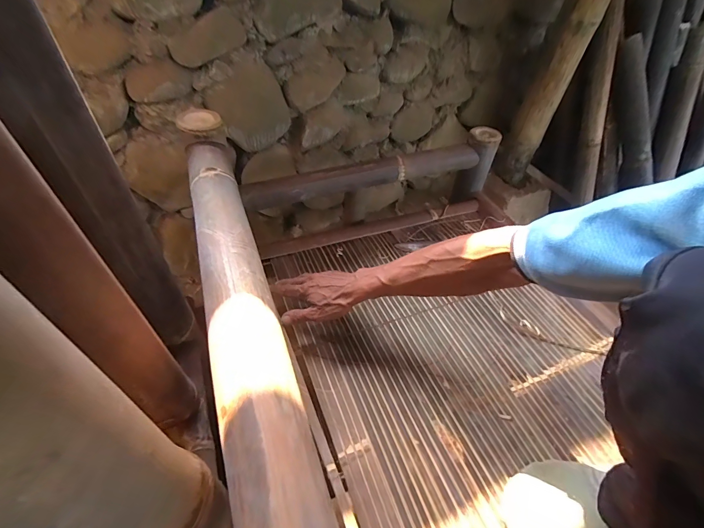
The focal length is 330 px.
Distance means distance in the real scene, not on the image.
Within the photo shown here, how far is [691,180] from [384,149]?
39.57 inches

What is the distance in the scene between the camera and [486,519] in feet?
1.347

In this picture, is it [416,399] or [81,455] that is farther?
[416,399]

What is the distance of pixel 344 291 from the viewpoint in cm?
51.2

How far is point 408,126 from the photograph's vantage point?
1201 mm

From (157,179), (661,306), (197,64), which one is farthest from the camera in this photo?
(157,179)

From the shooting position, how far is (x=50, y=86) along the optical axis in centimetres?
22.3

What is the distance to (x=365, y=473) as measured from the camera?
1.463 feet

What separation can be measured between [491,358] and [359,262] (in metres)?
0.318

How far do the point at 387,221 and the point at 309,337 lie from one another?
1.207ft

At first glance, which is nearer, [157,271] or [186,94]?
[157,271]

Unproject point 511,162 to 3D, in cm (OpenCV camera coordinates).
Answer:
(57.5, -36.7, 120.0)

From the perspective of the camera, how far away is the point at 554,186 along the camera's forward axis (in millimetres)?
1293

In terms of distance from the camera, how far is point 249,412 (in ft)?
0.834

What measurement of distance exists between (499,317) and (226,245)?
0.507m

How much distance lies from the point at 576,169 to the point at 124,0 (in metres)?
1.418

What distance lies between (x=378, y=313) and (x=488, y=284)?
247mm

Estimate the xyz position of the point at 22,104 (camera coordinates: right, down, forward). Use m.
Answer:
(-0.212, -0.102, 0.213)

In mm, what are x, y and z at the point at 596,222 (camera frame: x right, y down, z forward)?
(209, -36, 284)

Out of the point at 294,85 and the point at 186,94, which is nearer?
the point at 186,94

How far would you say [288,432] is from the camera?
0.819 ft

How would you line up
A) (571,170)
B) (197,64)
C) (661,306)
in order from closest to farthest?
(661,306)
(197,64)
(571,170)

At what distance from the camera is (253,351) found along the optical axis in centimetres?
31.6
